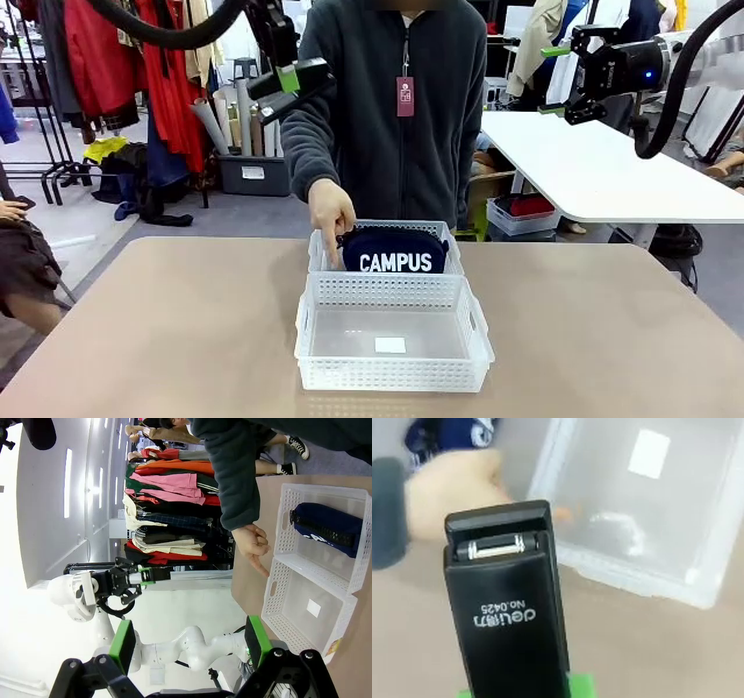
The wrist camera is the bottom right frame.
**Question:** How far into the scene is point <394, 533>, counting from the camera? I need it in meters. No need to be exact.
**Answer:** 0.34 m

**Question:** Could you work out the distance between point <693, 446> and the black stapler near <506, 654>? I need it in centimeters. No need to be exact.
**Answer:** 49 cm

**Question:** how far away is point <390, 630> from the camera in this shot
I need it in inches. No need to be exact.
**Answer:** 23 in

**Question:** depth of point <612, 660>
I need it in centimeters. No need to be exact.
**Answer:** 58 cm

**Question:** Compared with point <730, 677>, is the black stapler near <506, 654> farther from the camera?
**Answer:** no

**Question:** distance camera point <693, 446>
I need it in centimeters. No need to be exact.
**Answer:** 55 cm

